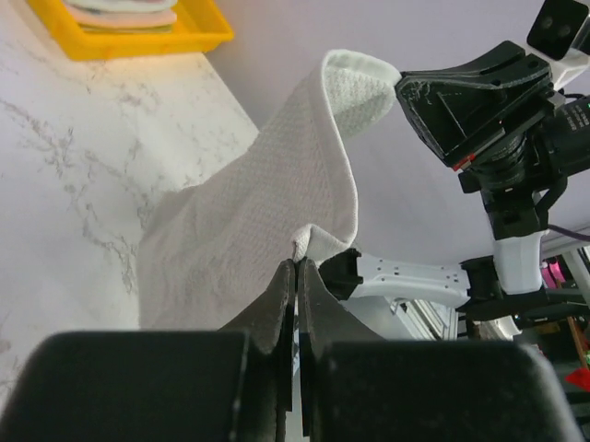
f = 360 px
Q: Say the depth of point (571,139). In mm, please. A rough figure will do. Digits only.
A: 321
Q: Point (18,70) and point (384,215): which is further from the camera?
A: point (384,215)
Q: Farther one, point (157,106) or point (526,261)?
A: point (157,106)
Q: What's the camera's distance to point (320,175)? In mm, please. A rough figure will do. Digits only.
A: 192
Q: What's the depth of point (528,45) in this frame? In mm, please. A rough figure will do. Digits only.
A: 306
